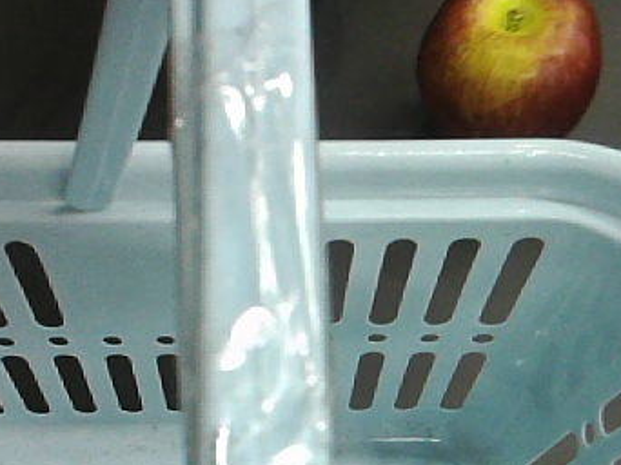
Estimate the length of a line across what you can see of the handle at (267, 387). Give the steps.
Physical size: about 1.4 cm
Edges: (182, 391), (327, 385)
Size in pixels = sqrt((327 - 182)^2 + (391 - 385)^2) = 145 px
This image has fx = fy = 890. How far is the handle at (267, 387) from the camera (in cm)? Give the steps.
Distance = focal length * physical size / size in pixels = 890 * 1.4 / 145 = 8.6 cm
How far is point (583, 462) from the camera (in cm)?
28.0
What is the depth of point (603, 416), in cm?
26.5
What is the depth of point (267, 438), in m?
0.085
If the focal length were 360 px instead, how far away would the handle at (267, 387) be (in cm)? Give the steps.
Distance = focal length * physical size / size in pixels = 360 * 1.4 / 145 = 3.5 cm
